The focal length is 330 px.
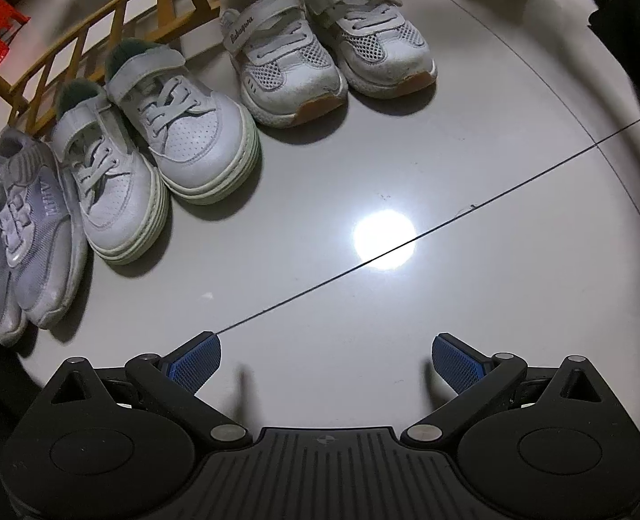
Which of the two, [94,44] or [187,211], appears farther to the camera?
[94,44]

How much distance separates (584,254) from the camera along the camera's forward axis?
159 millimetres

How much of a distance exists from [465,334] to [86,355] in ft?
0.82

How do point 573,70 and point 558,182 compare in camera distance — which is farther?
point 573,70

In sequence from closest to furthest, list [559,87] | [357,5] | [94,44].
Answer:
[357,5] → [559,87] → [94,44]

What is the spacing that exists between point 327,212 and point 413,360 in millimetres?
95

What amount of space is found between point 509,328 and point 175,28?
12.93 inches

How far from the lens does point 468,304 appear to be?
165 millimetres

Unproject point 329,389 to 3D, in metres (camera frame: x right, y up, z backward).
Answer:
(0.005, -0.067, -0.165)

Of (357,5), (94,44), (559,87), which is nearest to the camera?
(357,5)

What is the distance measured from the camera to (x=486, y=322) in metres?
0.16

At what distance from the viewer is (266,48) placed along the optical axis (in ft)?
0.57

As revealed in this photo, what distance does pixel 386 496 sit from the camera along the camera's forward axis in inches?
1.71

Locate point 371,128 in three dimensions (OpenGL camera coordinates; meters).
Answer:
(0.033, 0.085, -0.204)

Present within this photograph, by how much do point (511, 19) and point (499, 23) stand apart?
0.068 feet

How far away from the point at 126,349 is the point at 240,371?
3.33 inches

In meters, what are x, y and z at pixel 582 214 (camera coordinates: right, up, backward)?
(0.168, 0.029, -0.165)

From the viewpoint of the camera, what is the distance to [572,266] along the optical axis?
15.9 cm

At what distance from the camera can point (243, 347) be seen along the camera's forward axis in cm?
17.8

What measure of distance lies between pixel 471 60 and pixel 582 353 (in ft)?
0.73

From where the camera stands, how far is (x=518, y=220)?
0.17 meters

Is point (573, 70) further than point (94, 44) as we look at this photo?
No

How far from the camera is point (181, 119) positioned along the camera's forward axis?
0.17 meters
